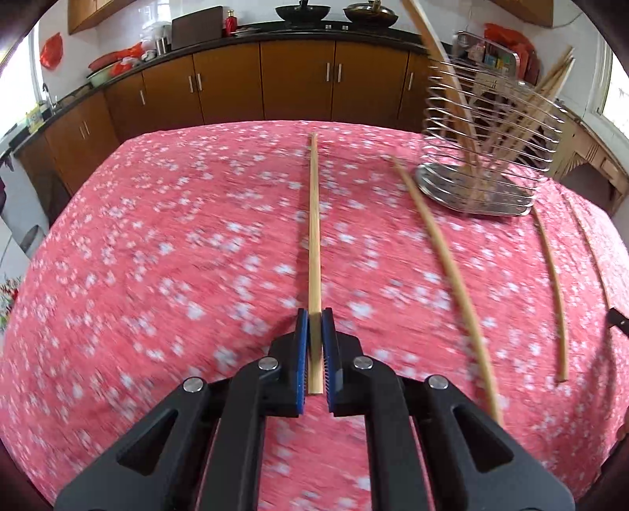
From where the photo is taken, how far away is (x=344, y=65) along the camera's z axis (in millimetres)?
934

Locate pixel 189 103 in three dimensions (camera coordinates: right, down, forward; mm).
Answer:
(-729, -886, 1076)

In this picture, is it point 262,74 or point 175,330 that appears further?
point 262,74

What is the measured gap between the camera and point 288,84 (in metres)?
1.035

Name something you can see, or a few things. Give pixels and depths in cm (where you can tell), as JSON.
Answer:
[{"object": "wire holder", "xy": [485, 145]}, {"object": "tablecloth", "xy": [165, 251], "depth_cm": 15.4}]

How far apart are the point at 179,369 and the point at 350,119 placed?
4.570 feet

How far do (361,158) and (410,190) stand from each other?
64 millimetres

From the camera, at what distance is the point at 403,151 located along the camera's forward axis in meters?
0.251

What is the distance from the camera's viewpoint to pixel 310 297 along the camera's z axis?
0.134 meters

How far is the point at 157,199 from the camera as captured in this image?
0.190 meters

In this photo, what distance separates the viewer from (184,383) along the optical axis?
63mm

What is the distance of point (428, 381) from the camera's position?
6.6 centimetres

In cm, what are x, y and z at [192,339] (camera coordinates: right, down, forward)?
(-6.9, 4.7, 11.9)

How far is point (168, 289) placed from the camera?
0.137 meters

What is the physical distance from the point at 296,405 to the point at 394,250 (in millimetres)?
126

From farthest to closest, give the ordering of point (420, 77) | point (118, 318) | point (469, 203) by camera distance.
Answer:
point (420, 77)
point (469, 203)
point (118, 318)

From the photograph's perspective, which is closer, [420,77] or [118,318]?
[118,318]

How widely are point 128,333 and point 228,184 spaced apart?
148 mm
